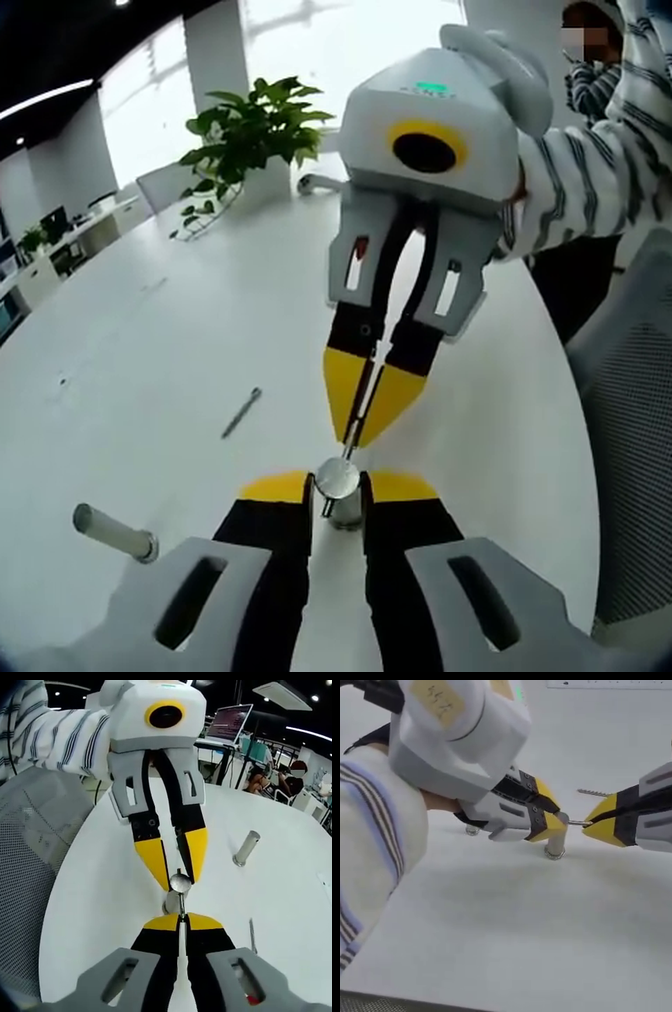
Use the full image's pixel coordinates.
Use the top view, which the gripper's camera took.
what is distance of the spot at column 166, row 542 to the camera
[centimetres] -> Roughly 14.0 centimetres.
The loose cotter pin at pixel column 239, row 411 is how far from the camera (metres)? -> Depth: 0.221 metres.
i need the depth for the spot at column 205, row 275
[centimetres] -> It's about 42.4 centimetres away.
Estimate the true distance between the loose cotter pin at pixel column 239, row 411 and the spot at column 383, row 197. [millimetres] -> It's about 186 millimetres.
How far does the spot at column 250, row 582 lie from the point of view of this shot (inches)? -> The spot at column 250, row 582 sits about 1.7 inches away.
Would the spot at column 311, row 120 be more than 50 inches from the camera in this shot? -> No.
